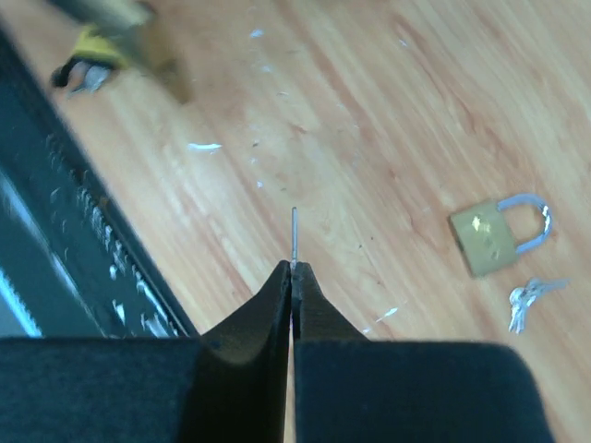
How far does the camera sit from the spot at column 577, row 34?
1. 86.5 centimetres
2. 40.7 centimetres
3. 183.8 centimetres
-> 2
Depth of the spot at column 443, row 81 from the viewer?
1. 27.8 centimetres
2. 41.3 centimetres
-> 2
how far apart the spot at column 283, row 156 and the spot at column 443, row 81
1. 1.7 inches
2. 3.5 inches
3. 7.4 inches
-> 3
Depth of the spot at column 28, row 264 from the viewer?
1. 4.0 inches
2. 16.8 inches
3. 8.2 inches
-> 2
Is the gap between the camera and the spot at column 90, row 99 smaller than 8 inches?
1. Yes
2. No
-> 2
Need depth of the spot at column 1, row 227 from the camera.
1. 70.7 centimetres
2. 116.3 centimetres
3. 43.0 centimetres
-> 3
